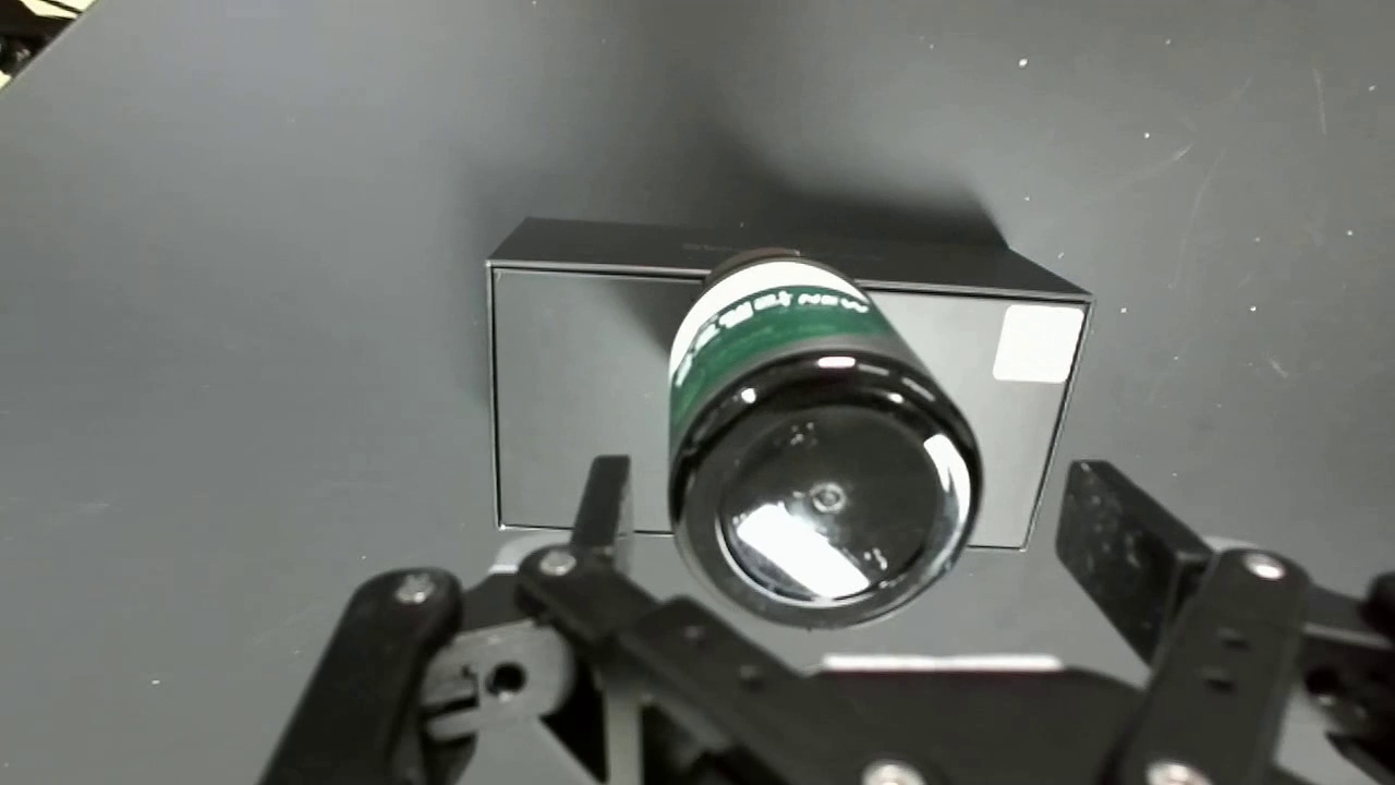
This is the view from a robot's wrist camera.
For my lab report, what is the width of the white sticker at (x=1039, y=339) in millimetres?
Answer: 26 mm
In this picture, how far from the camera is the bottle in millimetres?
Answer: 150 mm
